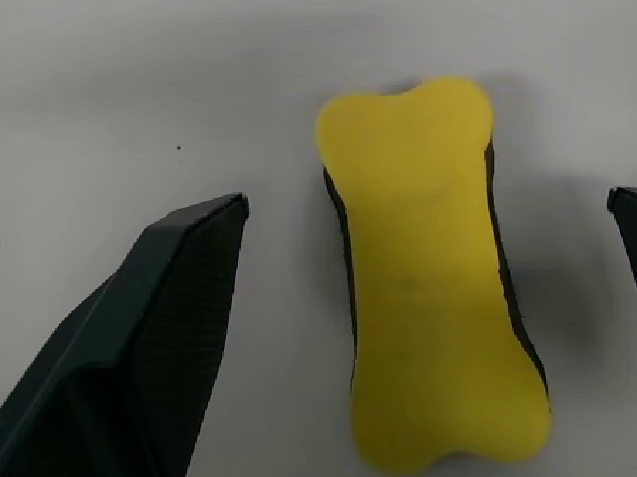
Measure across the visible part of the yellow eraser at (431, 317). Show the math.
Physical span: about 6.3 cm
Opposite edges: (389, 96), (458, 453)
Span in the image = sqrt((458 - 389)^2 + (453 - 96)^2) = 364 px
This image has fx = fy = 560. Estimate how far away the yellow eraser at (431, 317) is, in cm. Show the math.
Distance from the camera = focal length * physical span / span in the image = 560 * 6.3 / 364 = 9.7 cm
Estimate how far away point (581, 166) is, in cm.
11.7
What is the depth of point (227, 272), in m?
0.088
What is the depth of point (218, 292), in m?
0.086
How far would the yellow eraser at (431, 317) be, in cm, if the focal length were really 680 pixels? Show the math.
Distance from the camera = focal length * physical span / span in the image = 680 * 6.3 / 364 = 11.8 cm
